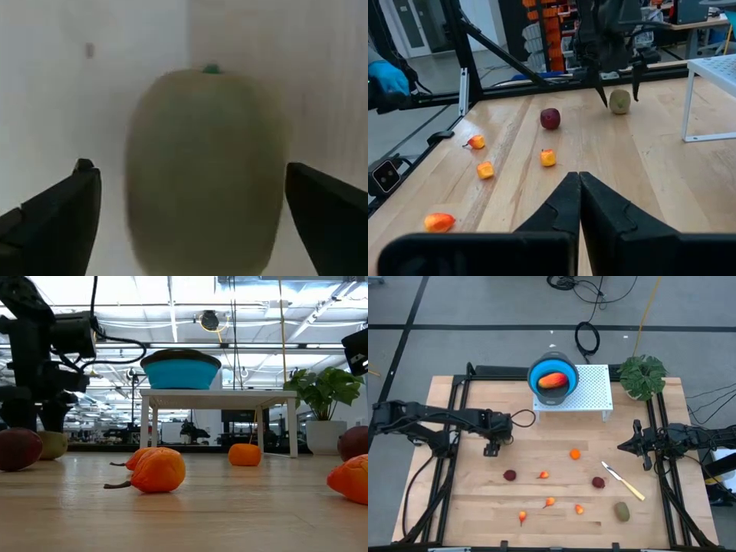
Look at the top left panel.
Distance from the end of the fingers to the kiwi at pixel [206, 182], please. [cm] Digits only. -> 1.4
